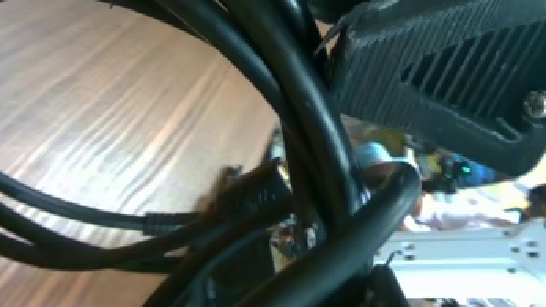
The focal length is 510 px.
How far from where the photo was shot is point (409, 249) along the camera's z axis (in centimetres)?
44.2

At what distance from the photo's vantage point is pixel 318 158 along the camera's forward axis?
0.093m

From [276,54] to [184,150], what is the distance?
485mm

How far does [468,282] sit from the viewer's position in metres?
0.416

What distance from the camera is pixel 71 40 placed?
42.1 centimetres

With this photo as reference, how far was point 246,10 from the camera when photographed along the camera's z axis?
8.5cm

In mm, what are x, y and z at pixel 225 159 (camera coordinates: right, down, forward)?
(-55, 7, 644)

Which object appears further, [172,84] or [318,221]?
[172,84]

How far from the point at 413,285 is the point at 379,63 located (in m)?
0.386

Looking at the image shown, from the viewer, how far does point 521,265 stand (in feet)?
1.318

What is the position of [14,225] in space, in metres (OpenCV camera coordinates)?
(-0.076, 0.021, 0.165)

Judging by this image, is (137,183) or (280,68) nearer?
(280,68)

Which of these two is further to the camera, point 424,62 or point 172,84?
point 172,84

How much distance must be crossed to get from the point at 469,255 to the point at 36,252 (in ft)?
1.147

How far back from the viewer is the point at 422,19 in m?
0.085

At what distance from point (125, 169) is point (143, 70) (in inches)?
3.89

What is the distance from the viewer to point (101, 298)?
0.436 m

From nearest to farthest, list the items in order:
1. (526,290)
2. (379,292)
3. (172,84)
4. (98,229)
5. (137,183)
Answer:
(379,292) < (526,290) < (98,229) < (137,183) < (172,84)

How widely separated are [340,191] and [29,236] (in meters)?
0.114

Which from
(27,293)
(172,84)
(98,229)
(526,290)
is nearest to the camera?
(27,293)

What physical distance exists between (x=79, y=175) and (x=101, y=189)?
2.8 centimetres

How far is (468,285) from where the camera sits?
417 millimetres

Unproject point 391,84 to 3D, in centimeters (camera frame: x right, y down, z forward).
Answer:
(2.2, -1.3, 9.3)
